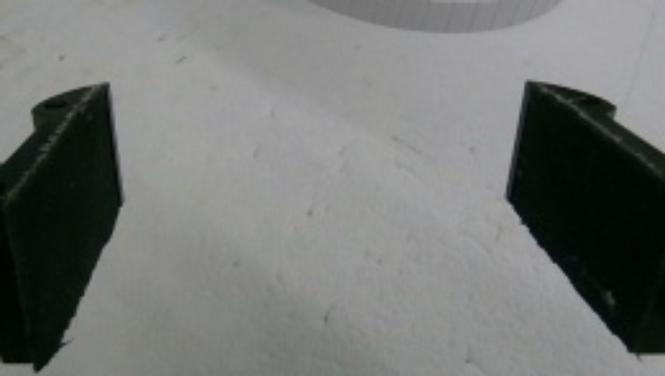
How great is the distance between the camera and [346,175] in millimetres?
179

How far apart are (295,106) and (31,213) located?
0.129 metres

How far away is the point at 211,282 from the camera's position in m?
0.150

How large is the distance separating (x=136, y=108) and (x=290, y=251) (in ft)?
0.242

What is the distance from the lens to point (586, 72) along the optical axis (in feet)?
0.744

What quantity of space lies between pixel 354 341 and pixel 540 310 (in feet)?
0.175

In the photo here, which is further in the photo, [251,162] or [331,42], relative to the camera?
[331,42]

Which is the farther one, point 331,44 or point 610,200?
point 331,44

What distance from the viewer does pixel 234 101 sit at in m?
0.191

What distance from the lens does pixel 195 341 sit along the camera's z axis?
0.461 feet

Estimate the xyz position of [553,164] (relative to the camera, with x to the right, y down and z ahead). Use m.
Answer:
(0.038, -0.004, 0.102)

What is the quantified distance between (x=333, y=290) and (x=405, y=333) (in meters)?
0.022

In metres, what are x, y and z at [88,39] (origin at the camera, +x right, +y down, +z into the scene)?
(-0.093, -0.056, 0.199)

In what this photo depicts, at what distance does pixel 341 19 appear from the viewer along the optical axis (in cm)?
22.6

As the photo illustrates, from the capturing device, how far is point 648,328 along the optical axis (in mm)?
85

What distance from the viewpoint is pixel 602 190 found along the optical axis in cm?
9.1

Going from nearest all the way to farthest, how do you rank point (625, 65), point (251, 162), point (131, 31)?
1. point (251, 162)
2. point (131, 31)
3. point (625, 65)

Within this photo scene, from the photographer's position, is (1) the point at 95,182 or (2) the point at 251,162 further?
(2) the point at 251,162

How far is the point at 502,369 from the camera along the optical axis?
15.0cm

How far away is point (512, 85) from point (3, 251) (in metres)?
0.190

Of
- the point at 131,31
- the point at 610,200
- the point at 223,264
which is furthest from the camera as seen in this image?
the point at 131,31

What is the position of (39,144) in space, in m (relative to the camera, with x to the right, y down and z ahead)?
(-0.044, -0.006, 0.079)
